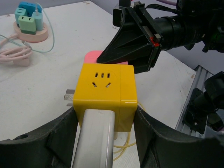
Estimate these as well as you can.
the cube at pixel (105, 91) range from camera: 12.7 centimetres
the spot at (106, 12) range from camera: 75.2 centimetres
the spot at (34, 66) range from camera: 39.3 centimetres
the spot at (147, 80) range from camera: 50.4 centimetres
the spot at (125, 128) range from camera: 14.8 centimetres
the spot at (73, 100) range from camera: 12.1 centimetres
